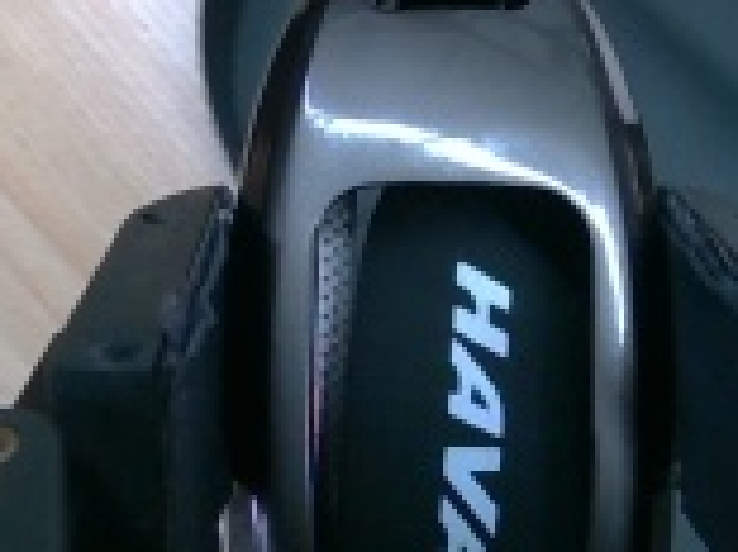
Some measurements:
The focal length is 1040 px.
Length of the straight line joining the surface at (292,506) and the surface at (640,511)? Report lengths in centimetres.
2.8
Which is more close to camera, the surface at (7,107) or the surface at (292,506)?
surface at (292,506)
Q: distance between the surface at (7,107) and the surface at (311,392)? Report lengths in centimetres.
18.5
